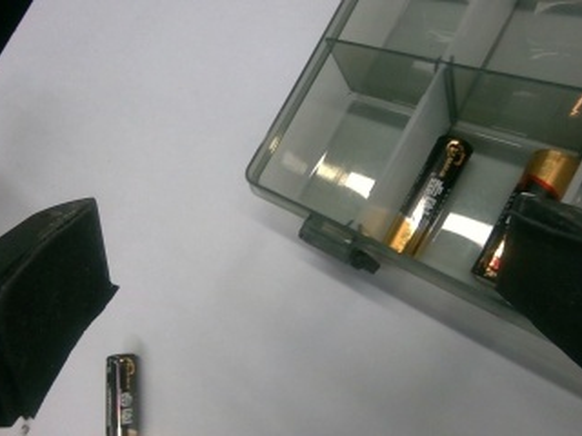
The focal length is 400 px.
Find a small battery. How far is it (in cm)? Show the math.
Pixel: (120, 362)
Edges: (106, 395), (137, 395)
Apparent size = 137 - 106 = 31 px
Real size ≈ 1.4 cm
Depth = focal length × real size / apparent size = 400 × 1.4 / 31 = 18.1 cm
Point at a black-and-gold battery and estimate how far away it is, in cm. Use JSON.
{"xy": [551, 166], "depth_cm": 13.1}
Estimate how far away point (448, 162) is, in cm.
14.9
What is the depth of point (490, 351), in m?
0.133
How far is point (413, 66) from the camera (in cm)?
13.9
